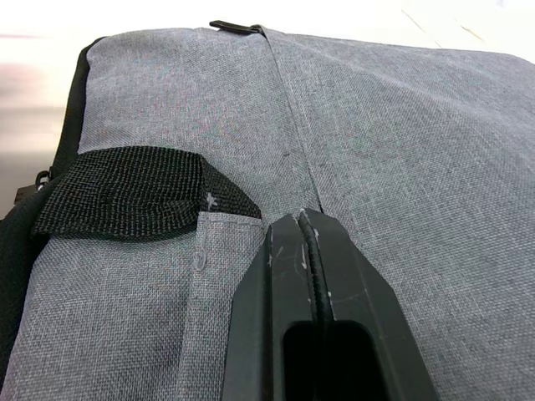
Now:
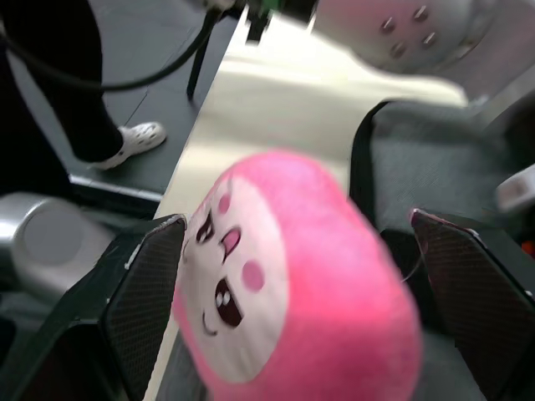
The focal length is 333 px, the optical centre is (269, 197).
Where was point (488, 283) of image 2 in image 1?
on the gripper
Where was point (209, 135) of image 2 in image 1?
out of view
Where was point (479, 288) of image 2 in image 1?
on the gripper
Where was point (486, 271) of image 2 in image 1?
on the gripper
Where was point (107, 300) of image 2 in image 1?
on the gripper
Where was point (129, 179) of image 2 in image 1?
out of view
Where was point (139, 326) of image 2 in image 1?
on the gripper
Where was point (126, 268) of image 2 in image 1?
on the gripper
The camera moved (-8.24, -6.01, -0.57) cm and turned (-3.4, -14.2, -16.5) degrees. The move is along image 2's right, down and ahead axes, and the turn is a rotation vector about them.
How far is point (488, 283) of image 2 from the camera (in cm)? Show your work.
Same point in image 1: it moves with the camera, so can't triangulate
Depth ≈ 6.6 cm
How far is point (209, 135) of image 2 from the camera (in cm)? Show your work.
Same point in image 1: out of view, so can't triangulate
Depth ≈ 21.1 cm
